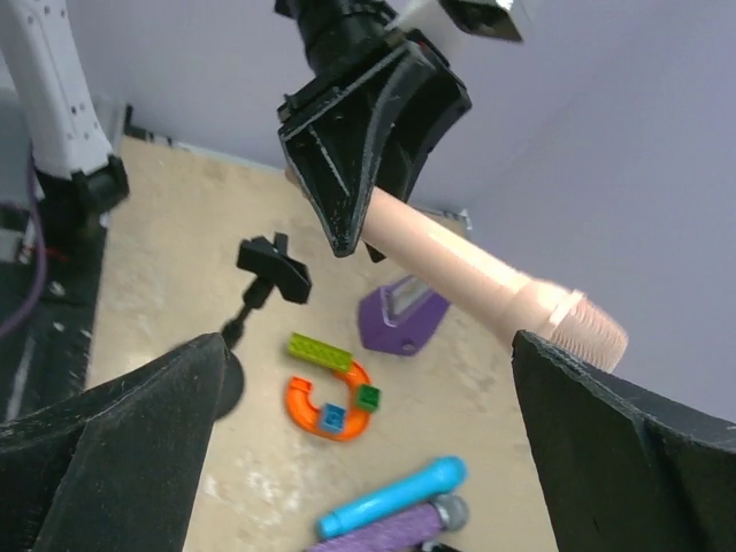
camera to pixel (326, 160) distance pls 298 mm
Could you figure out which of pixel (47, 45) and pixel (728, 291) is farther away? Pixel (728, 291)
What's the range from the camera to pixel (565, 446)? 110 mm
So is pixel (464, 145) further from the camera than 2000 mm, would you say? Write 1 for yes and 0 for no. 0
